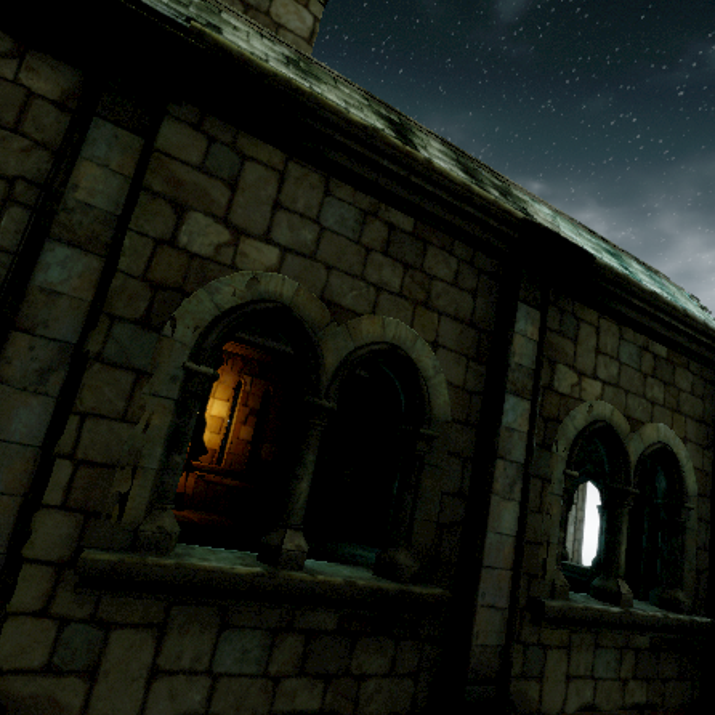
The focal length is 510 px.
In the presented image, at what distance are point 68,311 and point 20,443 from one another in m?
0.81

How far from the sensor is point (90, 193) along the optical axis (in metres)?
3.25

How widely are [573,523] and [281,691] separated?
20.1 meters

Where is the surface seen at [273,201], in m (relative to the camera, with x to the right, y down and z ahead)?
(-0.63, -1.18, 3.86)

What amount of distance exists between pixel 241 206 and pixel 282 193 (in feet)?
1.18

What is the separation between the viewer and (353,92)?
5716 millimetres

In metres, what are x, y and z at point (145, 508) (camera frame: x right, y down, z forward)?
(-1.32, 0.94, 3.18)

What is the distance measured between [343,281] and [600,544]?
8690mm

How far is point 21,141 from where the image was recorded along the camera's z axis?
3177 millimetres

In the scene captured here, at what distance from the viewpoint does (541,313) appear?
4980 millimetres

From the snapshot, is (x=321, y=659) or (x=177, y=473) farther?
(x=321, y=659)

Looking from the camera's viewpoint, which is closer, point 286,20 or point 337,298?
point 337,298

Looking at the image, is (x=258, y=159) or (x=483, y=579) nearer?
(x=258, y=159)

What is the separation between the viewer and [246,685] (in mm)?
3368

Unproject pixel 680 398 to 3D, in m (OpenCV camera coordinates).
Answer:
(3.93, 0.49, 6.27)

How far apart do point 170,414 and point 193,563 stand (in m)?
0.93

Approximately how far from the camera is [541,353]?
4872 millimetres

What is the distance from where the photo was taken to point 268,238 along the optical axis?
12.5ft

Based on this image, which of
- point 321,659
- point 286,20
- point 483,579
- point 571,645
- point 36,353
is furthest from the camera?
point 286,20

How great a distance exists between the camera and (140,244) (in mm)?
3338

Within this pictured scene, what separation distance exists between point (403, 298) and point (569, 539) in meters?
19.7

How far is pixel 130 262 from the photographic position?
330 cm

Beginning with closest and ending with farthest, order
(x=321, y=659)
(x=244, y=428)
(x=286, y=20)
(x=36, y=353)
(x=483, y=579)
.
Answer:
1. (x=36, y=353)
2. (x=321, y=659)
3. (x=483, y=579)
4. (x=286, y=20)
5. (x=244, y=428)
